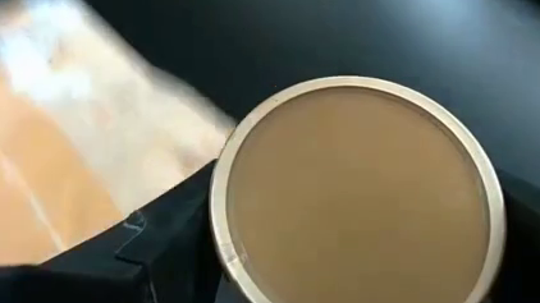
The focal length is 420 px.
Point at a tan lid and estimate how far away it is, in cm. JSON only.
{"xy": [358, 210], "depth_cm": 8.6}
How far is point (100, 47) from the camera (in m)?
0.284
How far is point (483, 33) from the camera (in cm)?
31.6
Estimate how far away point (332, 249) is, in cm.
8.2
